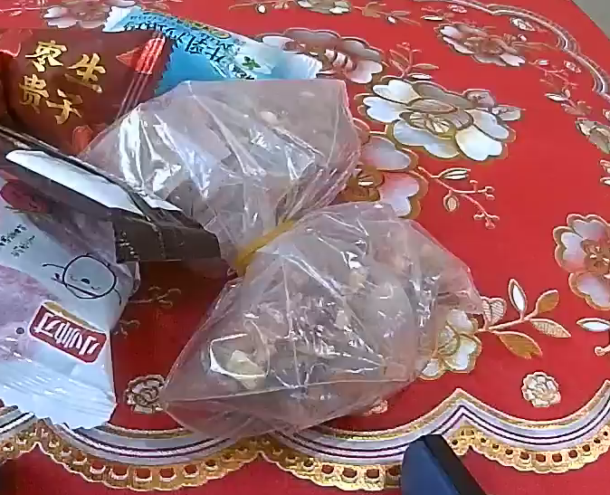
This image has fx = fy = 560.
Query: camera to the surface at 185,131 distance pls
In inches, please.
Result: About 5.1 in.
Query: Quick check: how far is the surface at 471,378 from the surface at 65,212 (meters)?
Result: About 0.110 m, straight-line.
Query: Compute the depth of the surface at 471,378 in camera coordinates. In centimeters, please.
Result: The camera is 13.9 cm from the surface at 471,378.
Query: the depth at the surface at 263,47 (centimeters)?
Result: It's about 19.2 cm away.
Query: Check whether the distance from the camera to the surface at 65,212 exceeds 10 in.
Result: no
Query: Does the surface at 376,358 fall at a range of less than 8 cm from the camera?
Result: no
